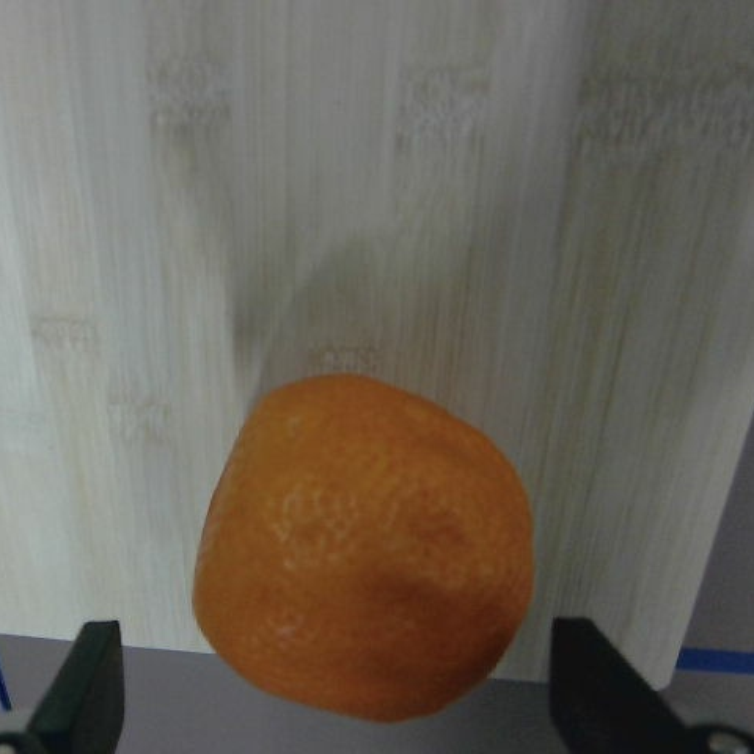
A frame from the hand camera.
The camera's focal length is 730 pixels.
[request] Determine the lateral and vertical displacement of the end effector required to align it with the orange in the tool frame.
[reply] right: 0.4 cm / up: 2.3 cm
